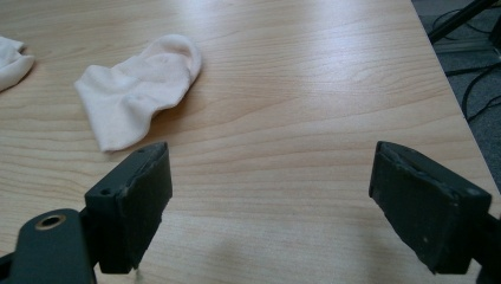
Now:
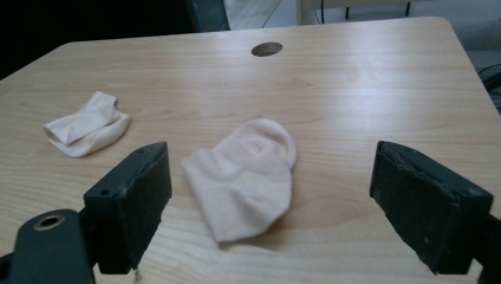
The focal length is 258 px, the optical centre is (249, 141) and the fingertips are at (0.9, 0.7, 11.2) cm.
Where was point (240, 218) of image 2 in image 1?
[129, 125]
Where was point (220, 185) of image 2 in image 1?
[112, 97]
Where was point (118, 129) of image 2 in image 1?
[18, 68]
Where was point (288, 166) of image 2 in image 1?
[189, 72]
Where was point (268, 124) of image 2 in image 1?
[175, 38]
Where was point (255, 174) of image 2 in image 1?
[152, 83]
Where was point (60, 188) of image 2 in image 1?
out of view
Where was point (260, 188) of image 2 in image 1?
[154, 94]
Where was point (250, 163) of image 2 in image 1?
[147, 74]
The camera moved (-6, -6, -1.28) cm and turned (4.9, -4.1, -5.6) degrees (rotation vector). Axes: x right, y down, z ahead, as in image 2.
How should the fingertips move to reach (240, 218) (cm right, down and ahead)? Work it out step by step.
Match in image 1: (129, 125)
Lens distortion: small
With the camera's turn undone = (129, 125) rotated by (-4.9, 4.1, 5.6) degrees = (152, 137)
Shift in x = 152 - 240 = -88 px
Pixels from centre = 152 - 249 = -97 px
Depth = (focal length * move right - pixels from centre * move ahead) / shift = (258 * (-6) - (-97) * (-1.28)) / (-88) = (-1548 - 124.16) / (-88) = -1672.16 / (-88) = 19.0 cm
Right of the camera = (x - centre x) * depth / focal length = (240 - 249) * 19.0 / 258 = -0.7 cm
Down from the camera = (y - centre y) * depth / focal length = (218 - 141) * 19.0 / 258 = 5.7 cm
Offset = (right, down, depth) - fingertips = (-0.7, 5.7, 19.0) - (0.9, 0.7, 11.2) = (-1.6, 5.0, 7.8) cm
Would closing now pinch that exact spot? no
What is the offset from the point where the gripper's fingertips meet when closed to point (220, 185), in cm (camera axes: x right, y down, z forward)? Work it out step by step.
Match in image 1: (112, 97)
Lens distortion: small
With the camera's turn undone = (112, 97) rotated by (-4.9, 4.1, 5.6) degrees = (140, 109)
Shift in x = 140 - 220 = -80 px
Pixels from centre = 140 - 249 = -109 px
Depth = (focal length * move right - pixels from centre * move ahead) / shift = (258 * (-6) - (-109) * (-1.28)) / (-80) = (-1548 - 139.52) / (-80) = -1687.52 / (-80) = 21.1 cm
Right of the camera = (x - centre x) * depth / focal length = (220 - 249) * 21.1 / 258 = -2.4 cm
Down from the camera = (y - centre y) * depth / focal length = (185 - 141) * 21.1 / 258 = 3.6 cm
Offset = (right, down, depth) - fingertips = (-2.4, 3.6, 21.1) - (0.9, 0.7, 11.2) = (-3.3, 2.9, 9.9) cm
Would closing now pinch that exact spot? no
